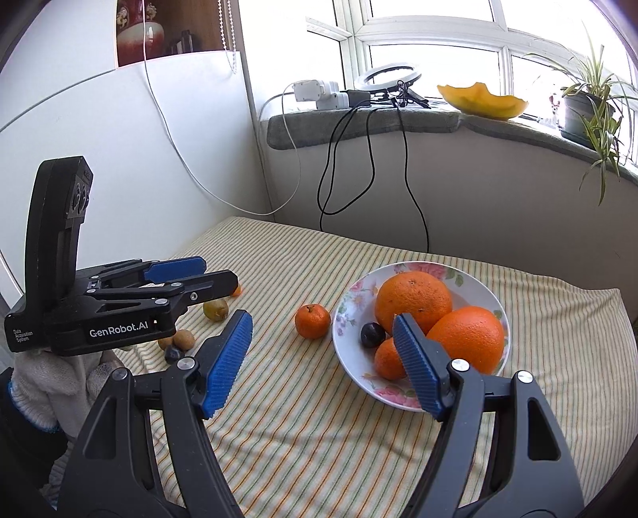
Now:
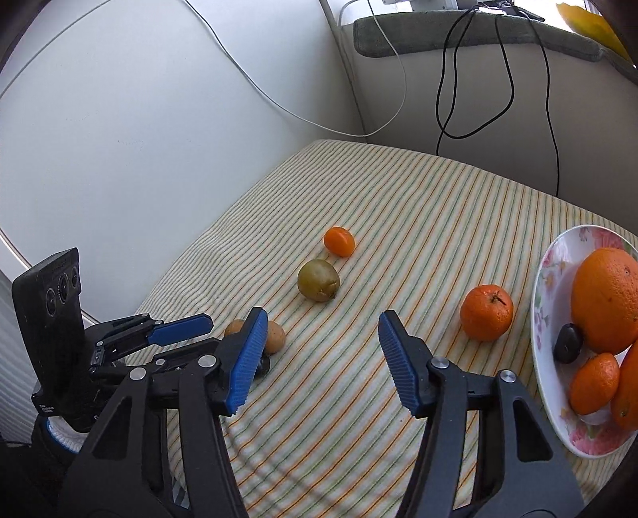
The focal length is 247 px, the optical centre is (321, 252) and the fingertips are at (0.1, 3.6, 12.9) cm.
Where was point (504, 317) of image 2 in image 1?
[317, 320]
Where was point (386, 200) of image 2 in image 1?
[266, 261]
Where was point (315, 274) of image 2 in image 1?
[213, 303]
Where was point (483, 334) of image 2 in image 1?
[309, 333]
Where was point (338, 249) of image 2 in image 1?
[230, 291]
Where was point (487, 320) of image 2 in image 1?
[306, 322]
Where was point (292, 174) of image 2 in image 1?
[207, 241]
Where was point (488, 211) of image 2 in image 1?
[334, 263]
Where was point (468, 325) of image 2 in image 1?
[299, 328]
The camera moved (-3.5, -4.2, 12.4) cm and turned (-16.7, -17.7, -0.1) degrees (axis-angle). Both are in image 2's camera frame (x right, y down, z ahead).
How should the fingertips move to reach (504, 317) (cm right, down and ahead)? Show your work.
Same point in image 1: (317, 320)
Lens distortion: too large to triangulate
Depth by eye ≈ 11.1 cm
Right of the camera ≈ 10.7 cm
Down from the camera ≈ 3.8 cm
Offset = (right, down, depth) - fingertips = (10.7, 3.8, 11.1) - (0.1, 3.6, 12.9) = (10.6, 0.2, -1.8) cm
Would the fingertips close on that exact spot? no
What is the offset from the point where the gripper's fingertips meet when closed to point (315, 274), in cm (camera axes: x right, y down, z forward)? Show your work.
Same point in image 1: (213, 303)
Lens distortion: too large to triangulate
Depth by eye ≈ 18.4 cm
Right of the camera = (x - centre x) · depth / focal length = (315 - 321) · 18.4 / 247 = -0.4 cm
Down from the camera = (y - centre y) · depth / focal length = (274 - 252) · 18.4 / 247 = 1.6 cm
Offset = (right, down, depth) - fingertips = (-0.4, 1.6, 18.4) - (0.1, 3.6, 12.9) = (-0.5, -2.0, 5.5) cm
Would the fingertips close on that exact spot? no
